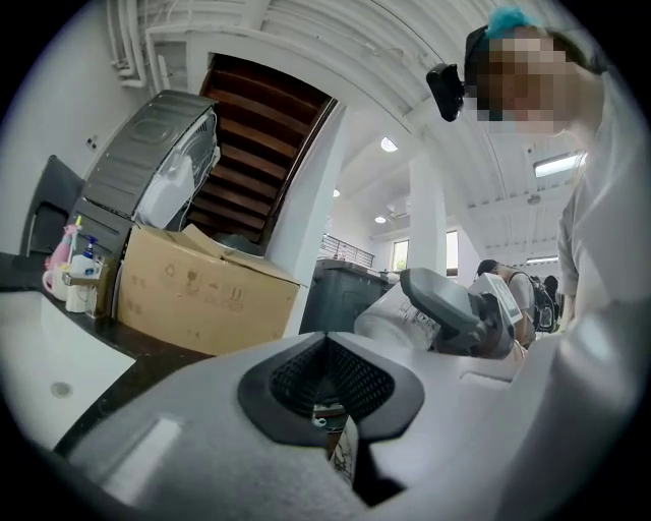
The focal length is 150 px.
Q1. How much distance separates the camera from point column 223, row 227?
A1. In camera coordinates, point column 223, row 227 has a depth of 208.3 centimetres.

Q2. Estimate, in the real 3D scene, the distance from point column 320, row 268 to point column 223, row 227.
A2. Going straight from point column 320, row 268 to point column 223, row 227 covers 195.8 centimetres.

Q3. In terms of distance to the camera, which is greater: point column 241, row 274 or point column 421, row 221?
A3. Of point column 241, row 274 and point column 421, row 221, the one farther from the camera is point column 421, row 221.

